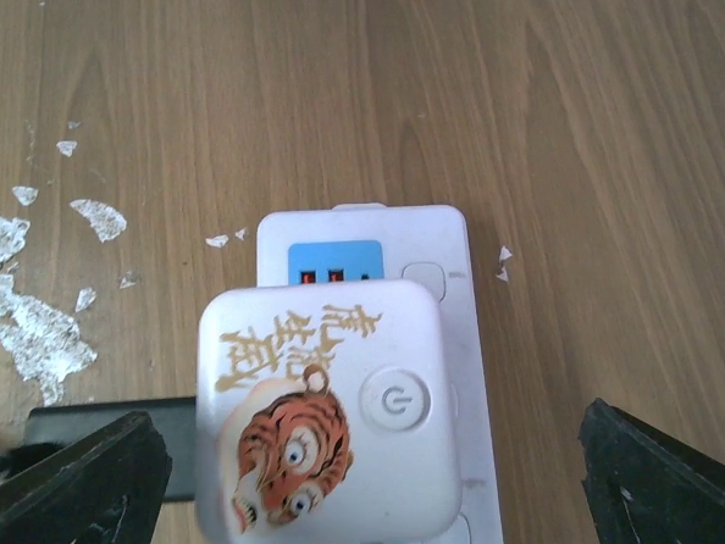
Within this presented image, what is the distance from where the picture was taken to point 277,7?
0.790 ft

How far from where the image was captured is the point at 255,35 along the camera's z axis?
0.773 feet

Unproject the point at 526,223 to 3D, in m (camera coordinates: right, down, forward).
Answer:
(0.073, -0.022, 0.211)

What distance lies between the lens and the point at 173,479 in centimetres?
11.6

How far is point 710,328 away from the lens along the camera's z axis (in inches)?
7.87

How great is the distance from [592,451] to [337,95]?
190 millimetres

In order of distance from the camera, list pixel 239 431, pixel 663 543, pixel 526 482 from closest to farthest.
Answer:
pixel 663 543 → pixel 239 431 → pixel 526 482

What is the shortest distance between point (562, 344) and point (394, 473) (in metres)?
0.125

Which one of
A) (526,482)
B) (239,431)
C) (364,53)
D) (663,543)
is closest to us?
(663,543)

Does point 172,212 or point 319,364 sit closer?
point 319,364

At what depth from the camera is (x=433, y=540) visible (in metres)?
0.149

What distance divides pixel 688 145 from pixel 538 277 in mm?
104

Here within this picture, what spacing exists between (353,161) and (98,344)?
0.432 feet

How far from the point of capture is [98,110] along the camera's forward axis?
222 millimetres

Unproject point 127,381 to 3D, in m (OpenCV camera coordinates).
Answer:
(-0.093, 0.043, 0.189)

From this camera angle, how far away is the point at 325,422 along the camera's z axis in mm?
101

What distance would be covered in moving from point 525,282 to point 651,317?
56 millimetres

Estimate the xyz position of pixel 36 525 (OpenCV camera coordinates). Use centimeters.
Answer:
(-4.2, 3.3, 6.2)

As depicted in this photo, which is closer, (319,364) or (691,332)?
(319,364)

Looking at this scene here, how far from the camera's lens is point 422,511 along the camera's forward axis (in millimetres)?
97

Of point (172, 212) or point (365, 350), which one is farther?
point (172, 212)

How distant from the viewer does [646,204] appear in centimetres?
21.5

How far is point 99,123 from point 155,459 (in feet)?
0.602
